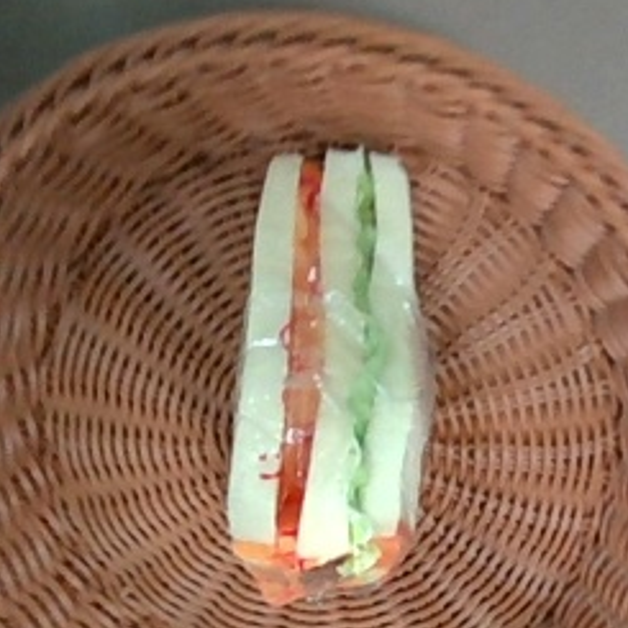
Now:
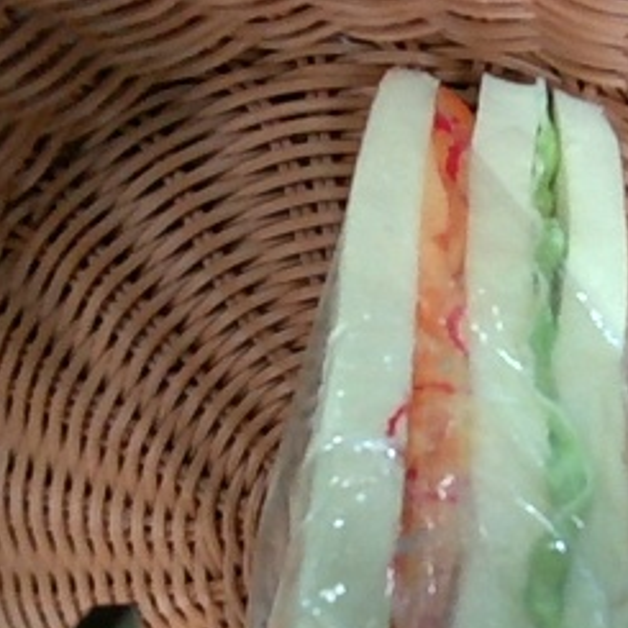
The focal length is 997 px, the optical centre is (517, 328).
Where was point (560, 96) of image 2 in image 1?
[372, 155]
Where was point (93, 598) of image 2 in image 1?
[150, 503]
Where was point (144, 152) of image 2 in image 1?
[145, 223]
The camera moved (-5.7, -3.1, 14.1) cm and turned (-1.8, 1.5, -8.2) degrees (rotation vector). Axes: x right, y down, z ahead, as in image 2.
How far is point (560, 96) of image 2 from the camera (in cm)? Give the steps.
Same point in image 1: (372, 155)
Lens distortion: small
With the camera's turn undone = (372, 155) rotated by (1.8, -1.5, 8.2) degrees = (373, 101)
Disparity in x = 373 − 560 = -187 px
Pixels from centre = 373 − 517 = -144 px
Depth = (focal length × move right − pixels from centre × move ahead) / disparity = (997 × (-5.7) − (-144) × 14.1) / (-187) = (-5682.9 − (-2030.4)) / (-187) = -3652.5 / (-187) = 19.5 cm
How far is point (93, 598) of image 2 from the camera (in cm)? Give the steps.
Same point in image 1: (150, 503)
Lens distortion: small
With the camera's turn undone = (150, 503) rotated by (1.8, -1.5, 8.2) degrees = (103, 416)
Disparity in y = 416 − 598 = -182 px
Pixels from centre = 416 − 328 = 88 px
Depth = (focal length × move down − pixels from centre × move ahead) / disparity = (997 × (-3.1) − 88 × 14.1) / (-182) = (-3090.7 − 1240.8) / (-182) = -4331.5 / (-182) = 23.8 cm
